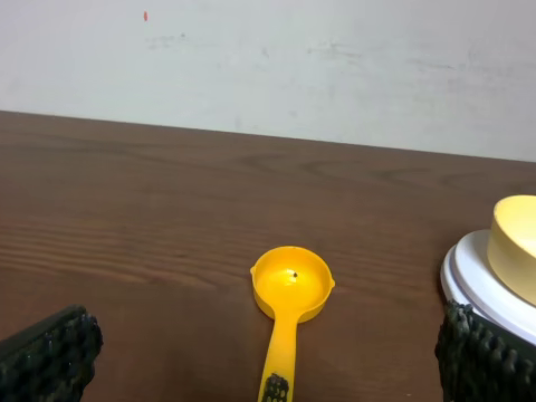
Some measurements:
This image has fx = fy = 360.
Operator: Figure out the distance from the fingertips to the yellow scoop at column 293, row 280. Measure in centimetres. Return JSON.
Robot: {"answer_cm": 22.9}
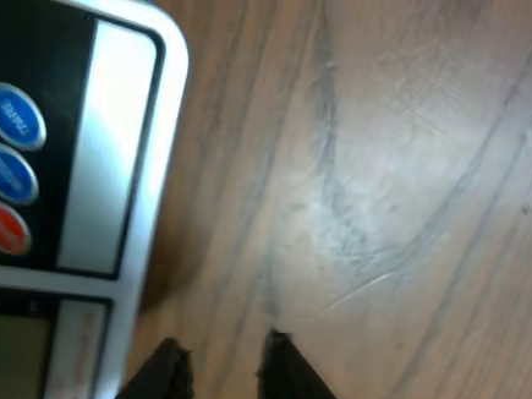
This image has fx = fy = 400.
Operator: Figure out the distance from the fingertips to the scale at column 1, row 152. Measure in centimetres. Return JSON.
Robot: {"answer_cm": 7.4}
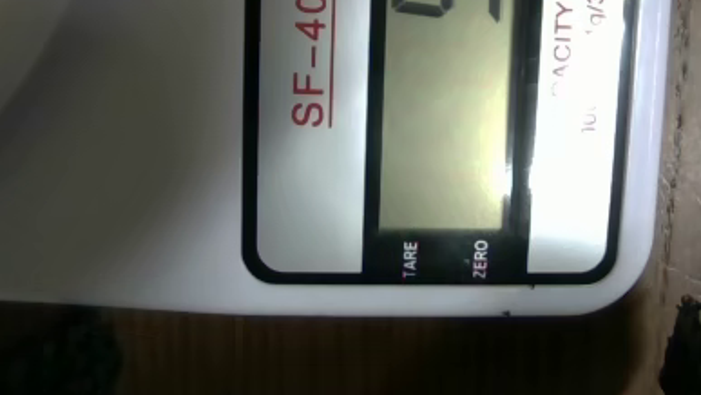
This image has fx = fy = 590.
Operator: Figure out the distance from the fingertips to the scale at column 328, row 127. Measure in centimetres. Return JSON.
Robot: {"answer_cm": 3.7}
